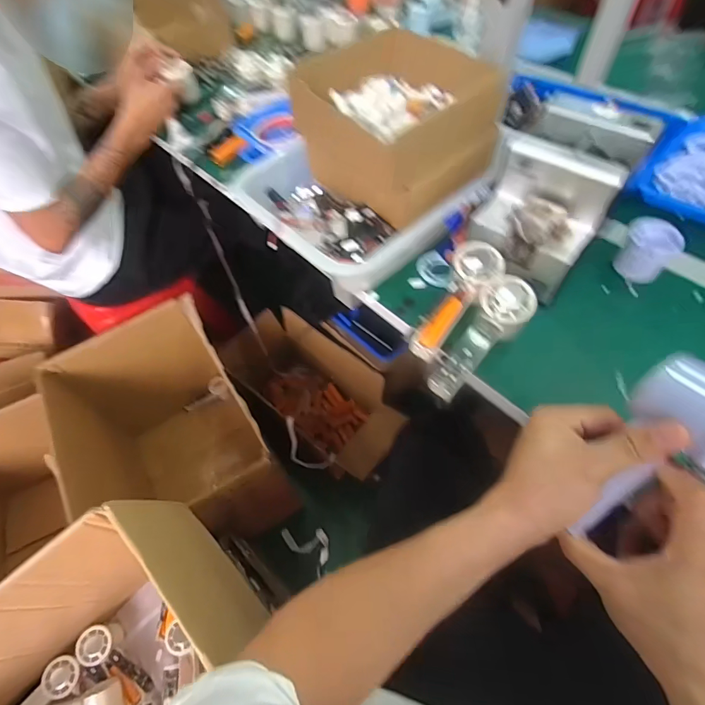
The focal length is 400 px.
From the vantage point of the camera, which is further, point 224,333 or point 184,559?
point 224,333

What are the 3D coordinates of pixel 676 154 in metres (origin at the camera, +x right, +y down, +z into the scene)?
(0.519, -0.317, 0.633)

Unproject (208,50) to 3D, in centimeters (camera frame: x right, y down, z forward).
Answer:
(-33.3, -69.9, 91.7)

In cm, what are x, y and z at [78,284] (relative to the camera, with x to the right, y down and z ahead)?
(-58.5, -14.5, 84.5)

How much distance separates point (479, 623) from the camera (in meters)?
0.54

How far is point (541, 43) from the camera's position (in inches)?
32.93

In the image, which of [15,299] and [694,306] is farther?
[15,299]

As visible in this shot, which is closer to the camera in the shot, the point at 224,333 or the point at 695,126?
the point at 695,126

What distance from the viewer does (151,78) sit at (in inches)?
30.20

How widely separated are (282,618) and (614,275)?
0.54 m

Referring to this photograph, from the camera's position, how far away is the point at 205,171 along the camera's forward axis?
0.71m

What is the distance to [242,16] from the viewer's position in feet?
3.38

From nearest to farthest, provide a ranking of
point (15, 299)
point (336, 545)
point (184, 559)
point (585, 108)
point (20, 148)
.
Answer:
point (585, 108) < point (184, 559) < point (20, 148) < point (336, 545) < point (15, 299)

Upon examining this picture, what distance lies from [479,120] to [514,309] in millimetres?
231

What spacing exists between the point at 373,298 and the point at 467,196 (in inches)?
6.83

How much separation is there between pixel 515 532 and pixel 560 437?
3.18 inches

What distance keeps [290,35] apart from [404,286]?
0.84 m

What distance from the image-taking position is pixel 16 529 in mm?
1089

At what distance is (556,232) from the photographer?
1.452ft

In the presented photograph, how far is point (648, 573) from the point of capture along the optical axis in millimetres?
273

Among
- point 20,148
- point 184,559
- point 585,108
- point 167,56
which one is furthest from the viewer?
point 167,56

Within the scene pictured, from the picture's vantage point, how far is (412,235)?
468 mm

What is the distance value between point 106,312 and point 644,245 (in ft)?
3.63
